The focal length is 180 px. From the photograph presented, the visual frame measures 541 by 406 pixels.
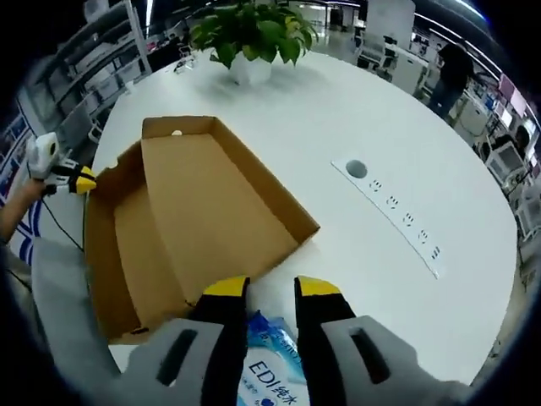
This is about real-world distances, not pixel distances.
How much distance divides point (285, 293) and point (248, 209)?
11.9 cm

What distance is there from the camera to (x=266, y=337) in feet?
0.470

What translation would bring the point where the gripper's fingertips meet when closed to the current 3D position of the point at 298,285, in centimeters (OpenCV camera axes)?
(0.5, -0.4, -3.0)

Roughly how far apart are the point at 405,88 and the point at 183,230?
9.965 feet

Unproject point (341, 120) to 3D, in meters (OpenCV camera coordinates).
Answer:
(0.162, -0.184, 0.362)

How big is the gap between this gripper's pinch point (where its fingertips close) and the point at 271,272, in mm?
96

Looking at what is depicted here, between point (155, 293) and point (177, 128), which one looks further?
point (177, 128)

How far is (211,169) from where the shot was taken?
0.851 ft

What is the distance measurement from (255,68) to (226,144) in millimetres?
331

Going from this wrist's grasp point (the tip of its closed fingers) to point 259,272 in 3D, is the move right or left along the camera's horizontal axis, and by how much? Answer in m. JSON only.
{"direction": "left", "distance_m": 0.024}

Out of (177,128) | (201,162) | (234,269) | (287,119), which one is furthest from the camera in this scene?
(287,119)

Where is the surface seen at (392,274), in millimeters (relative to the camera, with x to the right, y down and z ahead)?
(172, 106, 193)

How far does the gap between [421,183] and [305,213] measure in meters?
0.271

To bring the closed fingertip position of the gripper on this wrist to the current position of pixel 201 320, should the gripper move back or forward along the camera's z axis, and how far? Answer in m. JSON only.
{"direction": "back", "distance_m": 0.068}

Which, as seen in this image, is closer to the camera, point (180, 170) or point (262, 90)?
point (180, 170)

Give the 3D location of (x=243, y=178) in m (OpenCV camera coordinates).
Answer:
(-0.042, -0.033, 0.273)

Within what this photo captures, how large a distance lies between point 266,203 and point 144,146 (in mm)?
233

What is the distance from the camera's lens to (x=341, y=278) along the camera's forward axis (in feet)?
0.664

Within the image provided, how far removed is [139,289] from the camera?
0.655 feet

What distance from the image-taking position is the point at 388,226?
23.0cm

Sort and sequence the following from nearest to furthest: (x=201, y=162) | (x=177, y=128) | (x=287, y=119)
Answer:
(x=201, y=162)
(x=177, y=128)
(x=287, y=119)

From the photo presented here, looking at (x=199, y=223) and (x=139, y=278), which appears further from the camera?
(x=139, y=278)

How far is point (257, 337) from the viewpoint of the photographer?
144 millimetres

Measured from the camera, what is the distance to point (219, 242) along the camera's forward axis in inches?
7.09

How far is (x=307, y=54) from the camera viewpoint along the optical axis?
2.274ft

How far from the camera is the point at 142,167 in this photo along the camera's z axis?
28.4cm

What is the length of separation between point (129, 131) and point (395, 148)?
80.1cm
